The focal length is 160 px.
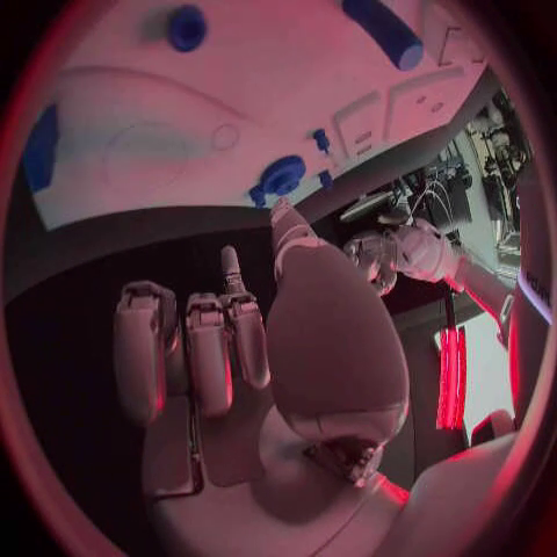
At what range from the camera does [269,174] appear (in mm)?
170

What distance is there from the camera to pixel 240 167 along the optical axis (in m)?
0.148

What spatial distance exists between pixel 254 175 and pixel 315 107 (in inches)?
3.75

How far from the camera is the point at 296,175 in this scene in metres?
0.178

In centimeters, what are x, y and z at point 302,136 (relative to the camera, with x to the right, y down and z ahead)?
(2.9, -11.8, 13.6)

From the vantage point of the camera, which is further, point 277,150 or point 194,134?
point 277,150

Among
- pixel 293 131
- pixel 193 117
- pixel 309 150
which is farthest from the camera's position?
pixel 309 150

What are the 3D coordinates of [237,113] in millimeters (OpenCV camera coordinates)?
(-26, -94, 86)

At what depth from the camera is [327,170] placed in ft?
0.760

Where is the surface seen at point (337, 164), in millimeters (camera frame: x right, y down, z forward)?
(105, -152, 222)

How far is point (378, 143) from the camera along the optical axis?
0.568 ft

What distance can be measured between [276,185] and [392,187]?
64.79 inches

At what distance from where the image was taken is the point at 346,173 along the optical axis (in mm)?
278

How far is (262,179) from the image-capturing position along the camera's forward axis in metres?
0.183

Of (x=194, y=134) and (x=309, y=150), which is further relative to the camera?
(x=309, y=150)

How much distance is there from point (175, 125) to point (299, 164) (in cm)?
13.8

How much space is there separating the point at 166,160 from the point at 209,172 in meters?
0.047

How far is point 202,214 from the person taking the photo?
0.674ft

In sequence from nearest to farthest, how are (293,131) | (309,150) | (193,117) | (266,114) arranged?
1. (193,117)
2. (266,114)
3. (293,131)
4. (309,150)

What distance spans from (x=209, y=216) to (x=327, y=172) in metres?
0.202

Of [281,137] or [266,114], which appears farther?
[281,137]

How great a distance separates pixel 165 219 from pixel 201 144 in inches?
4.28

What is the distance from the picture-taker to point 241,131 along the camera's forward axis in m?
0.105
